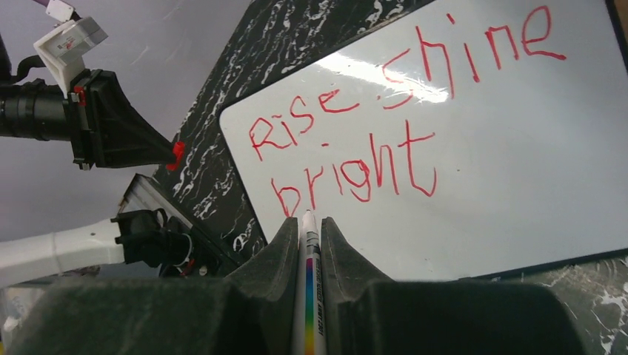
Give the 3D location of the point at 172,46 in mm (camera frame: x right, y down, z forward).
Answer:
(-345, -328, 775)

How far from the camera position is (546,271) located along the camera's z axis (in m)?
0.346

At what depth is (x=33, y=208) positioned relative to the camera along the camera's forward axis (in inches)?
27.60

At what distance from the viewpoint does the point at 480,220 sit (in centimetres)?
34.0

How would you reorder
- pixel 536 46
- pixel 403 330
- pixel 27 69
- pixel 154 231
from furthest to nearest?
1. pixel 154 231
2. pixel 27 69
3. pixel 536 46
4. pixel 403 330

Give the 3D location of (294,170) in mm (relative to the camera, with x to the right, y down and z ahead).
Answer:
(-25, -13, 400)

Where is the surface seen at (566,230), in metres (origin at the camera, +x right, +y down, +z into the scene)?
(0.250, 0.049, 0.315)

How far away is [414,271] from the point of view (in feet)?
1.229

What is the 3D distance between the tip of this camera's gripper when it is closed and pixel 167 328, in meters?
0.119

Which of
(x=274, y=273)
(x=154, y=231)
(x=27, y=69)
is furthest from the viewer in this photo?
(x=154, y=231)

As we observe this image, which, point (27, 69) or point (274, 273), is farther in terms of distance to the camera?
point (27, 69)

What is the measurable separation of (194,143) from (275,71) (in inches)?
10.18

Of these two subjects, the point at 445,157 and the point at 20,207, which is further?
the point at 20,207

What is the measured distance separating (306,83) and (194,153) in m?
0.466

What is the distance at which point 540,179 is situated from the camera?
0.313 meters

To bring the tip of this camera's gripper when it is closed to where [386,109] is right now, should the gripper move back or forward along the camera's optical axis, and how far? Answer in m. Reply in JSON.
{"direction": "forward", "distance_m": 0.200}

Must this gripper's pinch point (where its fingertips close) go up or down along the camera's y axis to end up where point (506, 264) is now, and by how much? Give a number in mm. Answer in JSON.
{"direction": "down", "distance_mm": 72}

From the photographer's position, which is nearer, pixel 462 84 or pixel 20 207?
pixel 462 84

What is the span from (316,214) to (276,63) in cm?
42.6

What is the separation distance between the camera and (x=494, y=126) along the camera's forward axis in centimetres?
31.8

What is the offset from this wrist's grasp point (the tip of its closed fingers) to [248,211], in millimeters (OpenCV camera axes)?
(-116, 39, 452)

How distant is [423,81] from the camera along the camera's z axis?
332 millimetres

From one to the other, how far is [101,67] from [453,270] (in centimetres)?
78.3

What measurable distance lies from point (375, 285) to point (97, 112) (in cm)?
39.4

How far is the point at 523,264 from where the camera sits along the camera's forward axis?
0.334m

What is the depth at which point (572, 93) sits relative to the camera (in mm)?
291

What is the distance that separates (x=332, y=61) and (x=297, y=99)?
0.060 m
